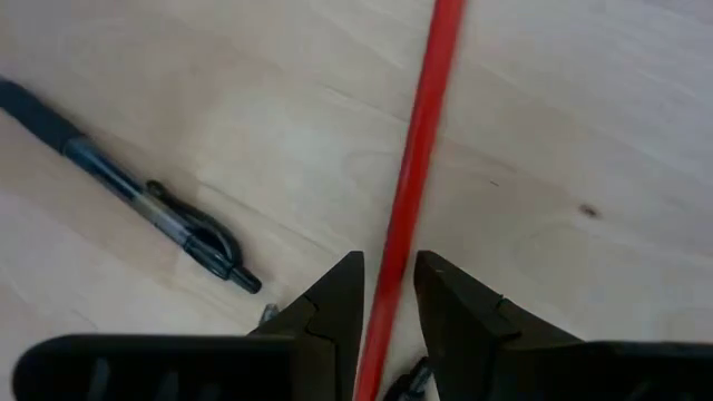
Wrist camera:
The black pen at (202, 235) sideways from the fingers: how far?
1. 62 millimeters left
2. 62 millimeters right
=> 1. 62 millimeters left
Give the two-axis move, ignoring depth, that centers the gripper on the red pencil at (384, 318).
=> 3 millimeters left and 14 millimeters down
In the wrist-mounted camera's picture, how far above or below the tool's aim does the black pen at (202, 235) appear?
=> 5 millimeters up
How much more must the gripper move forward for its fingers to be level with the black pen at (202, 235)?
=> 10 millimeters
